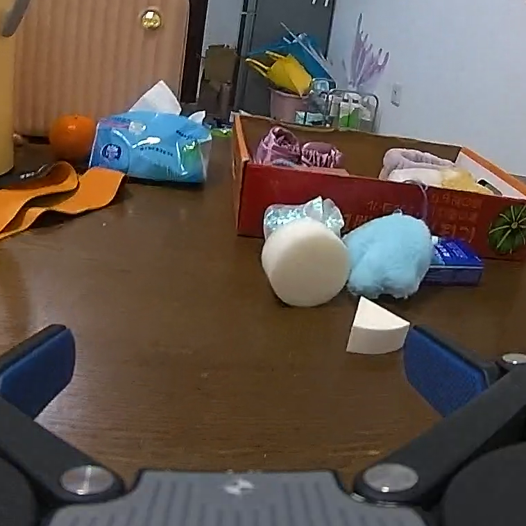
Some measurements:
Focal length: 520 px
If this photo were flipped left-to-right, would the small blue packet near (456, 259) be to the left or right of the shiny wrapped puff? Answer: left
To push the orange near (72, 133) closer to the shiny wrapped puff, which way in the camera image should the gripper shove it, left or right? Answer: right
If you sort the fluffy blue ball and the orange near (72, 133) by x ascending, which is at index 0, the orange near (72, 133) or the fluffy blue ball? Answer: the orange
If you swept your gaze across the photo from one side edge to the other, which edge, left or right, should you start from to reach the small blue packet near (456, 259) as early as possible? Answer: right
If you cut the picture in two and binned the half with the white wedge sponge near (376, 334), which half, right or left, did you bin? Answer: right
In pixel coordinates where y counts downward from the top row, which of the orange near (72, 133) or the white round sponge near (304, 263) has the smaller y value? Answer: the orange
